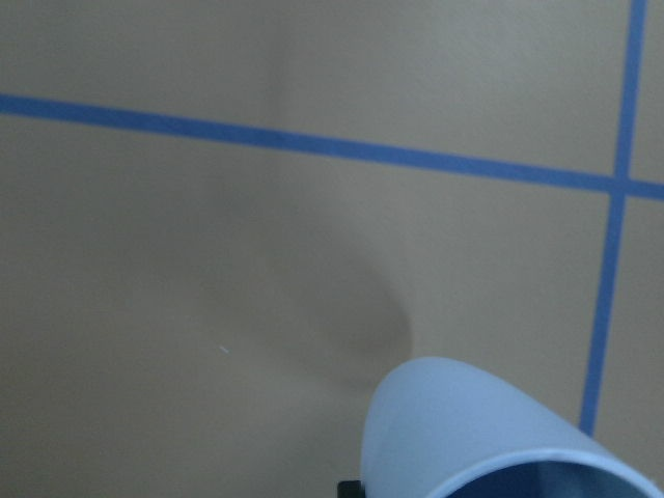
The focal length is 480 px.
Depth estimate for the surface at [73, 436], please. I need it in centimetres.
It's 24.2 cm away.
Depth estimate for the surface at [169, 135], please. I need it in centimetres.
It's 24.0 cm away.
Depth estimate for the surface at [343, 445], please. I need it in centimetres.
It's 25.3 cm away.
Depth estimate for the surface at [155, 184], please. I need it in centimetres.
It's 24.0 cm away.
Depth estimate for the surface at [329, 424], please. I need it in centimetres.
It's 25.2 cm away.
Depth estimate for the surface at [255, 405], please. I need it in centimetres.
It's 24.9 cm away.
